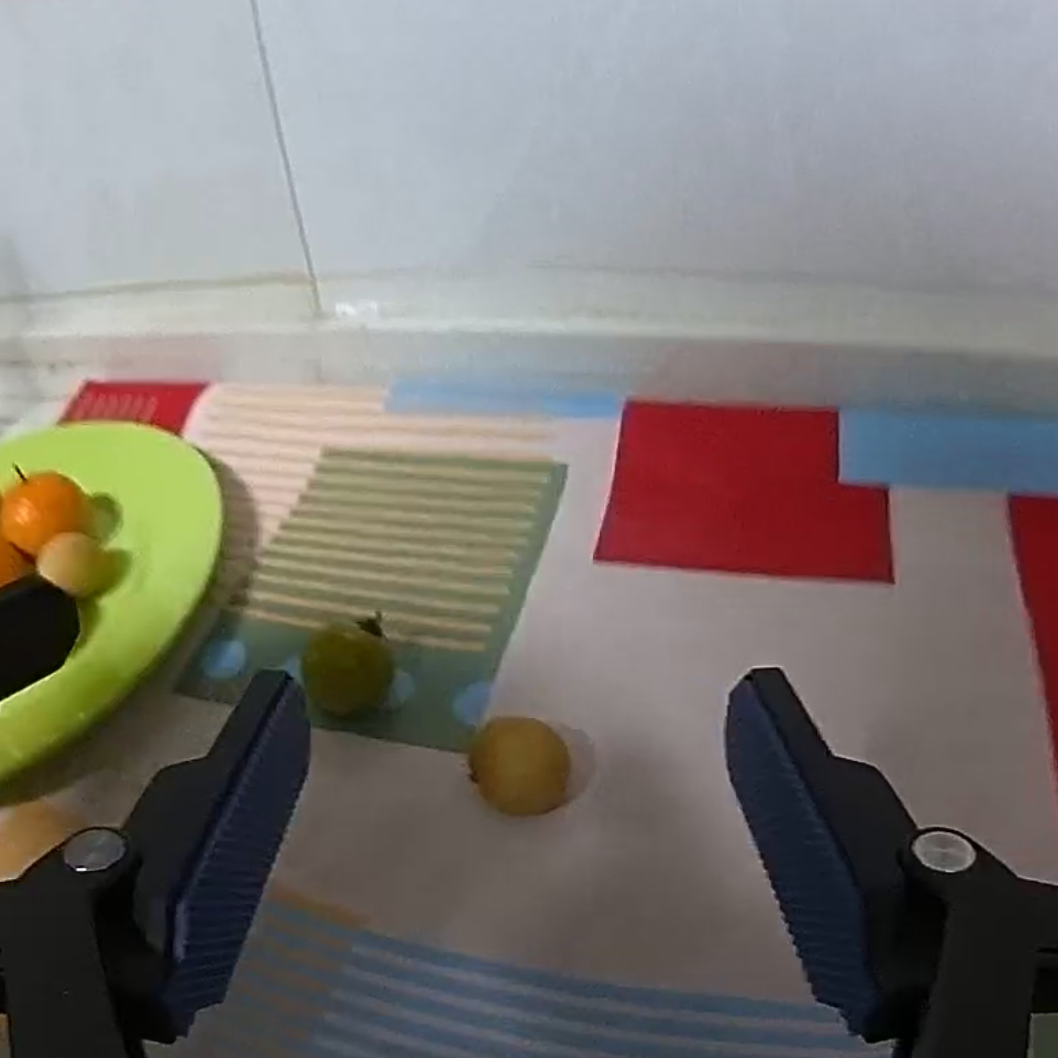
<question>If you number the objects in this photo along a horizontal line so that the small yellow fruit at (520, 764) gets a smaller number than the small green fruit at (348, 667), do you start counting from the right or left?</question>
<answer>Right</answer>
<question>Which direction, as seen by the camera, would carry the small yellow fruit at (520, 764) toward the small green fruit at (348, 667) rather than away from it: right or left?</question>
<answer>Left</answer>
